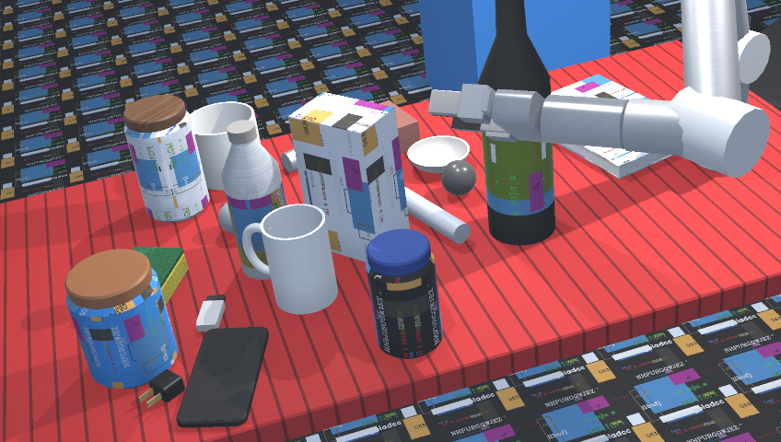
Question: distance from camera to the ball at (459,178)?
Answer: Around 127.8 cm

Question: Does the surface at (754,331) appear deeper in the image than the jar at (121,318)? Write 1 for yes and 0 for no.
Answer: 1

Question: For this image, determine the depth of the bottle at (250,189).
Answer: Around 113.9 cm

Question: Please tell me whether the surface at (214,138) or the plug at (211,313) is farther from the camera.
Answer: The surface at (214,138)

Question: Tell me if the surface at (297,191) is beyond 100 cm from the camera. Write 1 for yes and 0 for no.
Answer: 1

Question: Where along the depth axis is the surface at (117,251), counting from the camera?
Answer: Around 107.0 cm

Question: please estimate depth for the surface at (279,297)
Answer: Around 114.4 cm

